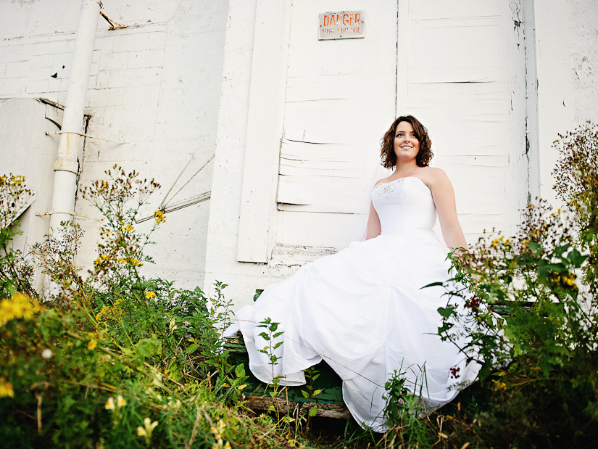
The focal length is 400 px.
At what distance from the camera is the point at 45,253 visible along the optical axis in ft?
8.22

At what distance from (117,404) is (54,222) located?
3.72 metres

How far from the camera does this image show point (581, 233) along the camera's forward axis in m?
1.51

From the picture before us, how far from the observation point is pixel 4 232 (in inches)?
68.6

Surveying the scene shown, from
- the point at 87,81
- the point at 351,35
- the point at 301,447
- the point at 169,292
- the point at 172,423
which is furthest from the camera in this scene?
the point at 87,81

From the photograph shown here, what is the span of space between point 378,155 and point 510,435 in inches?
95.1

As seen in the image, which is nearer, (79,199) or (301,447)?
(301,447)

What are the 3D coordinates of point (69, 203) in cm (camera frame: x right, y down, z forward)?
(-250, -23, 428)

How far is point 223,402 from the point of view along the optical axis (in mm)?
1838

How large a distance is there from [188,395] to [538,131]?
302cm

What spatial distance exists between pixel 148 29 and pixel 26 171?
2.15 metres

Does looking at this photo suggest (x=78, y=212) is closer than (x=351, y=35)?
No

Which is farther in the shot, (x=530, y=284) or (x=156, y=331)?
(x=156, y=331)

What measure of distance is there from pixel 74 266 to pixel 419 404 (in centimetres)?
209

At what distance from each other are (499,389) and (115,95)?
189 inches

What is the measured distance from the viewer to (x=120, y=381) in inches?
54.6

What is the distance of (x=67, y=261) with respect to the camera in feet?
7.75

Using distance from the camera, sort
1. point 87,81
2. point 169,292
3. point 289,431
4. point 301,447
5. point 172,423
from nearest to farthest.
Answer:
point 172,423 < point 301,447 < point 289,431 < point 169,292 < point 87,81

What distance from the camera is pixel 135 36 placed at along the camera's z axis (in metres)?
4.72

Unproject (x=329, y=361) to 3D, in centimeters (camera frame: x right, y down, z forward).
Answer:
(15, 69, 202)

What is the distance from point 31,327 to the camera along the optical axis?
3.88 feet

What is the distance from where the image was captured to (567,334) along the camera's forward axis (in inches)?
59.4

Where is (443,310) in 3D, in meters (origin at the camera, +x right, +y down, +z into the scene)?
(0.51, 0.30, 1.43)
